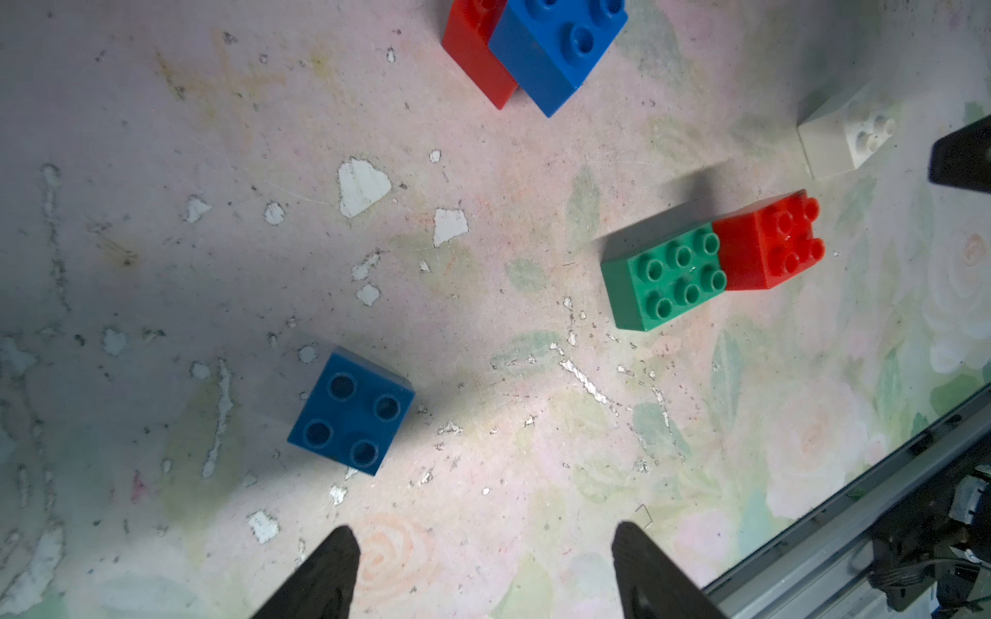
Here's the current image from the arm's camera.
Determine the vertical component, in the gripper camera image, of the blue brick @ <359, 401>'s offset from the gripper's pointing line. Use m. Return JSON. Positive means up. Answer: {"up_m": 0.015}
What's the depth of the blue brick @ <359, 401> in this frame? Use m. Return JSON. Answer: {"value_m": 0.118}
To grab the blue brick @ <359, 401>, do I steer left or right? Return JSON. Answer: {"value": "left"}
